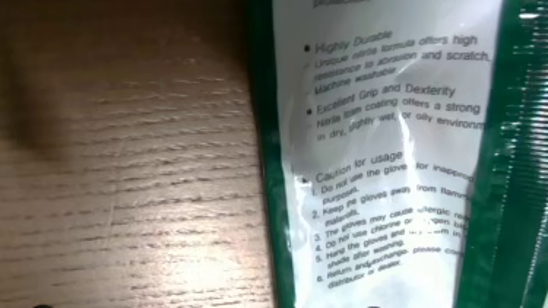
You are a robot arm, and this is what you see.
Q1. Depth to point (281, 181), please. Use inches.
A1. Maybe 5.2 in.

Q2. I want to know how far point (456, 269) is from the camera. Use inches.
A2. Roughly 6.0 in from the viewpoint.

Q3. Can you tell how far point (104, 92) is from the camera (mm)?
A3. About 113 mm from the camera.

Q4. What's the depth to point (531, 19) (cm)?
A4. The camera is 12.9 cm from point (531, 19).

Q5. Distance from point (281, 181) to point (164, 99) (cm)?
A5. roughly 3.9 cm

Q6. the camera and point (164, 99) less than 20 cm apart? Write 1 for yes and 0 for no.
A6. 1

